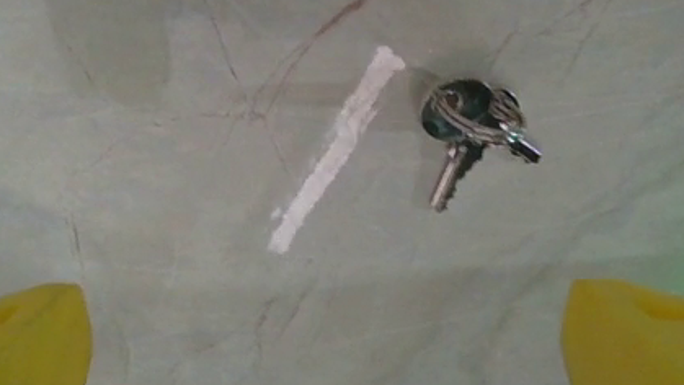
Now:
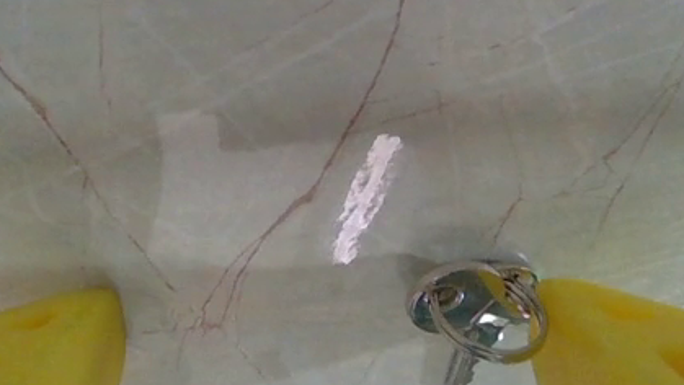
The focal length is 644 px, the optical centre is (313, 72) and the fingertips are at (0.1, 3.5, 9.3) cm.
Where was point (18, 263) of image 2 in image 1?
[116, 31]
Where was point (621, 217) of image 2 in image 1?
[586, 60]
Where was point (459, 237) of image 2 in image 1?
[464, 59]
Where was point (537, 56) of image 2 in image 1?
out of view
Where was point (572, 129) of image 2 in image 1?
out of view
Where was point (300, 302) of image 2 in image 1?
[331, 103]
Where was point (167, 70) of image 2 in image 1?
out of view
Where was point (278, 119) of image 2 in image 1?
out of view
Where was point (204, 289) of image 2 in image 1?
[259, 79]
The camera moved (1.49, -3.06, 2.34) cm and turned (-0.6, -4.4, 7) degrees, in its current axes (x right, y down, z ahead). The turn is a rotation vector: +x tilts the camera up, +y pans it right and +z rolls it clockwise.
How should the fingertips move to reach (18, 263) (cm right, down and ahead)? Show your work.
Match in image 1: (116, 31)
Lens distortion: small
Corrected for the turn = (116, 31) rotated by (0.6, 4.4, -7) degrees = (165, 46)
Disparity in y = 46 - 263 = -217 px
Pixels from centre = 46 - 72 = -26 px
Depth = (focal length * move down - pixels from centre * move ahead) / disparity = (644 * (-3.06) - (-26) * 2.34) / (-217) = (-1970.64 - (-60.84)) / (-217) = -1909.8 / (-217) = 8.8 cm
Right of the camera = (x - centre x) * depth / focal length = (18 - 313) * 8.8 / 644 = -4.0 cm
Down from the camera = (y - centre y) * depth / focal length = (263 - 72) * 8.8 / 644 = 2.6 cm
From the fingertips = (right, down, depth) - fingertips = (-4.0, 2.6, 8.8) - (0.1, 3.5, 9.3) = (-4.1, -0.9, -0.5) cm
Between the fingers? maybe
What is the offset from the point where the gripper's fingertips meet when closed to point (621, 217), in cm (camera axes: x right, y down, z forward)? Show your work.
Match in image 1: (586, 60)
Lens distortion: small
Corrected for the turn = (586, 60) rotated by (0.6, 4.4, -7) degrees = (642, 15)
Disparity in y = 15 - 217 = -202 px
Pixels from centre = 15 - 72 = -57 px
Depth = (focal length * move down - pixels from centre * move ahead) / disparity = (644 * (-3.06) - (-57) * 2.34) / (-202) = (-1970.64 - (-133.38)) / (-202) = -1837.26 / (-202) = 9.1 cm
Right of the camera = (x - centre x) * depth / focal length = (621 - 313) * 9.1 / 644 = 4.4 cm
Down from the camera = (y - centre y) * depth / focal length = (217 - 72) * 9.1 / 644 = 2.0 cm
From the fingertips = (right, down, depth) - fingertips = (4.4, 2.0, 9.1) - (0.1, 3.5, 9.3) = (4.3, -1.5, -0.2) cm
Between the fingers? maybe
